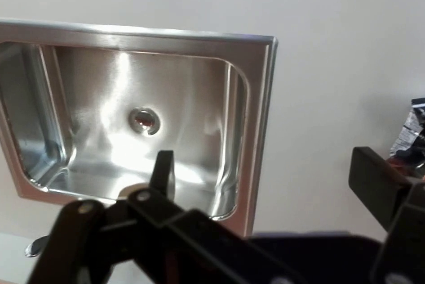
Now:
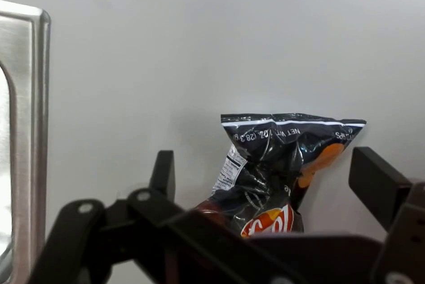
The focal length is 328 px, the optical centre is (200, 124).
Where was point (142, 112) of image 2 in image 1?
[338, 98]
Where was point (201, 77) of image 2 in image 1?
[386, 70]
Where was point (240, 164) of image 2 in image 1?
[416, 131]
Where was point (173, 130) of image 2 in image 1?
[360, 109]
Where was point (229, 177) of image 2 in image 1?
[407, 140]
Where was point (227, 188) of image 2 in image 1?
[404, 149]
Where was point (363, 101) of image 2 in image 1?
out of view
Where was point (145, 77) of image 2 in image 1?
[342, 74]
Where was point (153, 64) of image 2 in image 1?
[349, 64]
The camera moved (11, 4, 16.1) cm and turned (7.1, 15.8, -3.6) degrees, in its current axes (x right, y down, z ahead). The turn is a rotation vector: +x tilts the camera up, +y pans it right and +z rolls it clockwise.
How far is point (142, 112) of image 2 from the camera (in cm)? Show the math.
Match in image 1: (338, 98)
Lens distortion: small
With the camera's turn undone = (338, 98) rotated by (-7.1, -15.8, 3.6) degrees = (240, 145)
Parallax in x = 240 - 142 = 98 px
Pixels from centre = 240 - 200 = 40 px
Depth = (focal length × move right - pixels from centre × move ahead) / parallax = (328 × 11 - 40 × 16.1) / 98 = (3608 - 644) / 98 = 2964 / 98 = 30.2 cm
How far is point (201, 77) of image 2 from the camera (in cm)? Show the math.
Match in image 1: (386, 70)
Lens distortion: small
With the camera's turn undone = (386, 70) rotated by (-7.1, -15.8, 3.6) degrees = (280, 123)
Parallax in x = 280 - 201 = 79 px
Pixels from centre = 280 - 200 = 80 px
Depth = (focal length × move right - pixels from centre × move ahead) / parallax = (328 × 11 - 80 × 16.1) / 79 = (3608 - 1288) / 79 = 2320 / 79 = 29.4 cm
